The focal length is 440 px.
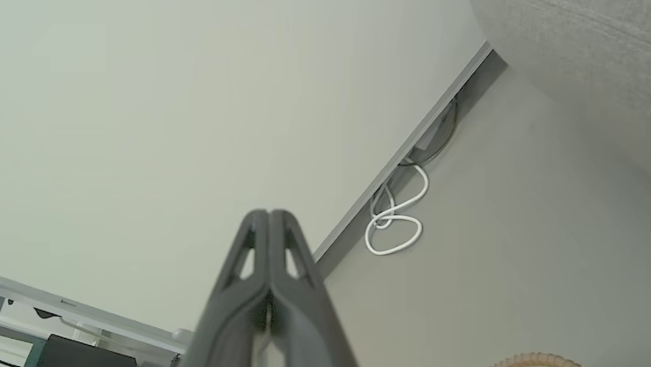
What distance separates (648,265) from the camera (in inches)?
19.30

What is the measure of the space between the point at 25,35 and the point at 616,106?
2.358ft

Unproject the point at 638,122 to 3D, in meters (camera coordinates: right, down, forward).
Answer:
(0.169, -0.033, 0.251)

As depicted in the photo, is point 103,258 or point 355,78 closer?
point 355,78

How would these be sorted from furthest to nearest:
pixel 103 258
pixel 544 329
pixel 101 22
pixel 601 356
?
pixel 103 258, pixel 101 22, pixel 544 329, pixel 601 356

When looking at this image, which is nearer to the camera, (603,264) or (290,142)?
(603,264)

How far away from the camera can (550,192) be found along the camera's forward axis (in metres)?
0.631

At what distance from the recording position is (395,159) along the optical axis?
2.765ft

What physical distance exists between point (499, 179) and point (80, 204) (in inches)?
28.85

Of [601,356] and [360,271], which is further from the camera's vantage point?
[360,271]

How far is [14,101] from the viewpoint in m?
0.639

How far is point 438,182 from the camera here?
0.826m

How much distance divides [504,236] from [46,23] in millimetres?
745

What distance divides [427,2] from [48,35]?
1.912ft

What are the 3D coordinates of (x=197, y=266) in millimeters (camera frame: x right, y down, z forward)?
(-274, 178, 889)

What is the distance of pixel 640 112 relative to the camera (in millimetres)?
243

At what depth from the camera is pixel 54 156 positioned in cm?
70.0

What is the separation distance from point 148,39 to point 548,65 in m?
0.548

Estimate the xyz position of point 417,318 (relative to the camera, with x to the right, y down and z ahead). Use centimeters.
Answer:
(15.0, 22.3, 72.2)

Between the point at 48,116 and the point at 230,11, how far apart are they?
34.5cm

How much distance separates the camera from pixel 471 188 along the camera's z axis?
0.752 m

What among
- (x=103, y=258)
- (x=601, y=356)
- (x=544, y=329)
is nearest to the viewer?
(x=601, y=356)

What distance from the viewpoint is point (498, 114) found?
776 mm
